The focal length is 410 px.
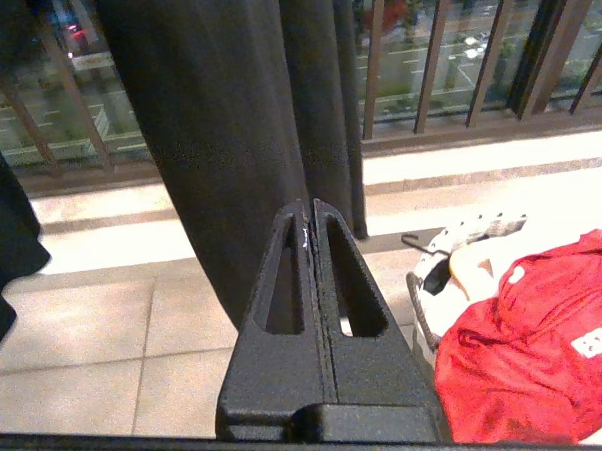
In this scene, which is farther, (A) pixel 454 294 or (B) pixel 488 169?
(B) pixel 488 169

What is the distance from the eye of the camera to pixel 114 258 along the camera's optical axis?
1063 millimetres

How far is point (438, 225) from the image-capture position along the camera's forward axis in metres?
1.133

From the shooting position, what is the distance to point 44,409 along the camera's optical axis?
87.1 centimetres

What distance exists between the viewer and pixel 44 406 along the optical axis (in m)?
0.875

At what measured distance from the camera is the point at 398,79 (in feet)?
3.098

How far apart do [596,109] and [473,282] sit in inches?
26.16

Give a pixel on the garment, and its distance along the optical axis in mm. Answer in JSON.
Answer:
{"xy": [545, 339], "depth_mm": 592}

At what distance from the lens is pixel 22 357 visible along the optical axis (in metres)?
0.951

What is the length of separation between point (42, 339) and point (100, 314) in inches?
5.95

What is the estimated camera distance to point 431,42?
0.876 m

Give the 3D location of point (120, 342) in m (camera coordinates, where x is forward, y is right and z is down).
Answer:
(0.979, -0.453, 0.293)

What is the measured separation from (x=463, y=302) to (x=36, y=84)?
3.152 feet

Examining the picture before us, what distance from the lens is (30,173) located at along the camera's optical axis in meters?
0.954

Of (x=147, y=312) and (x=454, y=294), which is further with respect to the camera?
(x=147, y=312)

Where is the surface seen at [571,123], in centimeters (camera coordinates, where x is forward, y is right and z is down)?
(102.9, 64.8, -24.7)

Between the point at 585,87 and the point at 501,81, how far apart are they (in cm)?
18.5
